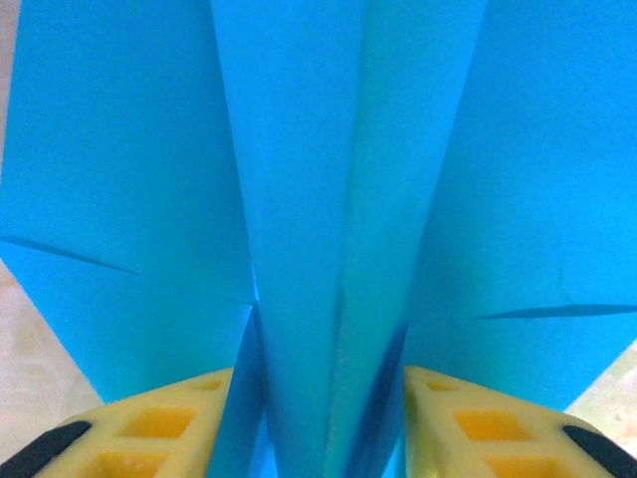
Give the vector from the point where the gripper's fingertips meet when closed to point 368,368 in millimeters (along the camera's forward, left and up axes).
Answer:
(-10, -10, 1)

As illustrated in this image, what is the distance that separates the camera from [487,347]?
0.09m

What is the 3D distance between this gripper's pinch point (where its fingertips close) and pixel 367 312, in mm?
21

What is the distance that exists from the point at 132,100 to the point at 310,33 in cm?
3.9

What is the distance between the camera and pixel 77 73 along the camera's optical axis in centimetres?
7.9

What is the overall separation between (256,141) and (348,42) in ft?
0.08

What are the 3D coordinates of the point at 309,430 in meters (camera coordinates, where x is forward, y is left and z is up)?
(0.086, 0.002, -0.042)

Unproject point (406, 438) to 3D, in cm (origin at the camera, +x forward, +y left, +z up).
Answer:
(8.4, -1.9, -4.3)

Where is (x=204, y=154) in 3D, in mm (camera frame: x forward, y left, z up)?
(82, 24, 18)

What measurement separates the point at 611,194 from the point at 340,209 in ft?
0.19

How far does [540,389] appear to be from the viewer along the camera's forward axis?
0.287ft

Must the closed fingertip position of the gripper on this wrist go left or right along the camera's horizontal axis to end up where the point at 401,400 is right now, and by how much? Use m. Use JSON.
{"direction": "right", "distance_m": 0.017}

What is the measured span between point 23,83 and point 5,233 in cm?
3.2

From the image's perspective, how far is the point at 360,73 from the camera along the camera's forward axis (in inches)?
2.80

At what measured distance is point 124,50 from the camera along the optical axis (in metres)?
0.08

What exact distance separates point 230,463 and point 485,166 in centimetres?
8.1

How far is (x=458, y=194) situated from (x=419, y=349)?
36mm

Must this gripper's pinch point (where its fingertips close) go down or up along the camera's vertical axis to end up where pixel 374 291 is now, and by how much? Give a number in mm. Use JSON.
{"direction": "up", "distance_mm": 19}

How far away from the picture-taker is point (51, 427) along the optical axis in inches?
3.68

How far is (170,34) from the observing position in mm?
78

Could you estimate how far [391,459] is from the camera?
0.280 feet

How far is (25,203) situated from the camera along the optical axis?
0.271 feet
